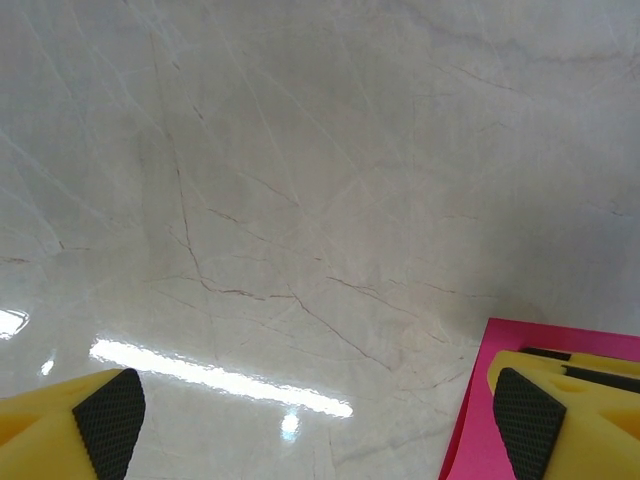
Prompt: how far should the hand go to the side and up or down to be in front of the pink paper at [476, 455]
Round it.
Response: Right by 3 inches, then down by 4 inches

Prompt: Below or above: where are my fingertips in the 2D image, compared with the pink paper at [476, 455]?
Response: Above

